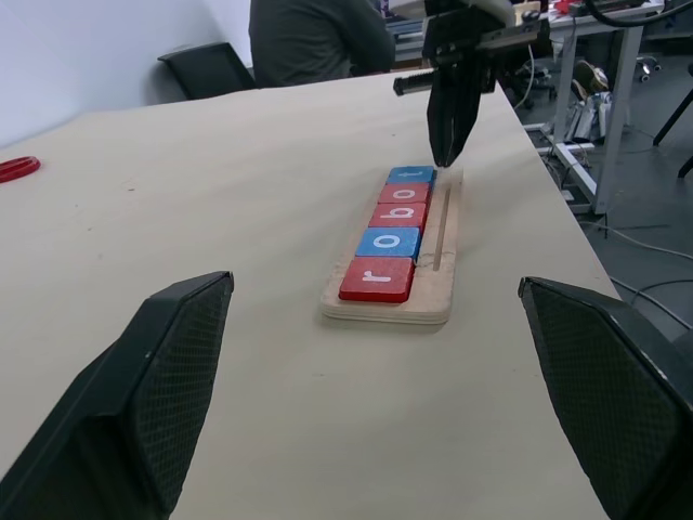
Question: camera to point (364, 343) distance pls
Answer in cm. Round it.
Answer: 21 centimetres

Question: What's the distance to point (138, 327) from the camera position, in cm? Round it.
Answer: 7 centimetres

Question: I need the actual distance from point (86, 381) to point (618, 362), not the on-screen one. Answer in cm. Round it.
Answer: 8 centimetres

Question: How far back from the lens is point (614, 325), in cm? Round it.
Answer: 7 centimetres

